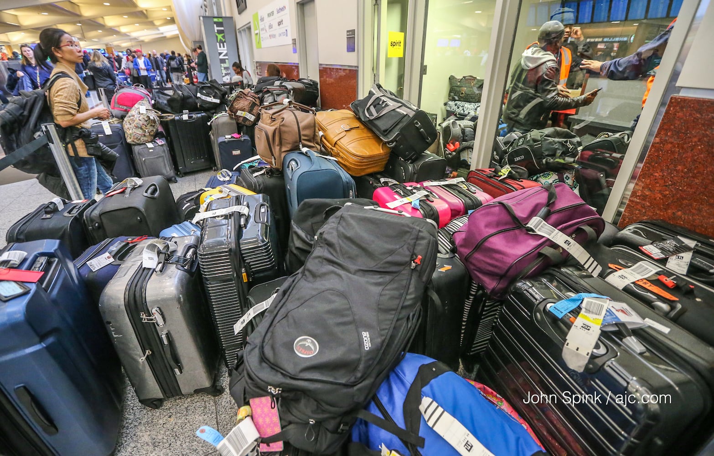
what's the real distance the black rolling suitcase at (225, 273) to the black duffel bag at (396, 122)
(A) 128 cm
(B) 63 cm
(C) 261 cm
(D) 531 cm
(A)
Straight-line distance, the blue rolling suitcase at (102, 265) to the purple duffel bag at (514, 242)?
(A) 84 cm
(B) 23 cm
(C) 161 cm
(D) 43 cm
(C)
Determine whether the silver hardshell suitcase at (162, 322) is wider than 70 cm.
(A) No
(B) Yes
(A)
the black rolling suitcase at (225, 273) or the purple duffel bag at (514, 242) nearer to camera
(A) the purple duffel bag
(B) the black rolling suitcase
(A)
